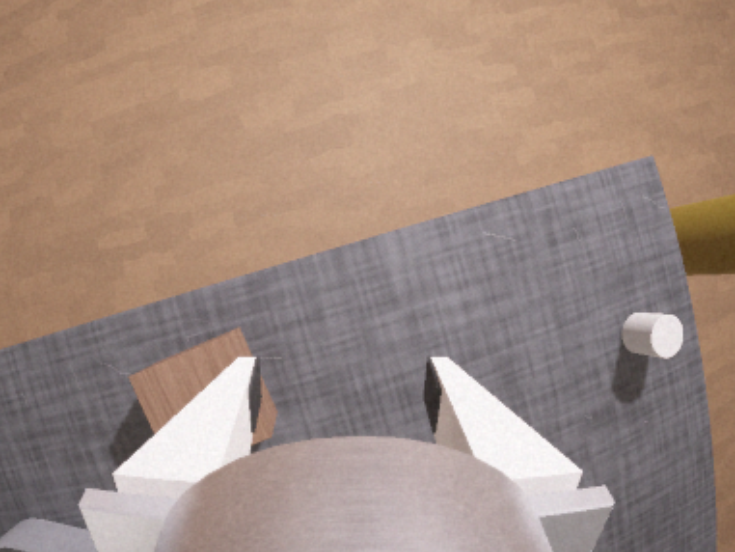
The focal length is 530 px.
the block at (191, 377) ↔ the cylinder at (653, 334) distance (cm):
27.4
closer to viewer the point at (514, 141) vs the cylinder at (653, 334):
cylinder at (653, 334)
the block at (191, 377) camera depth (cm):
25.1
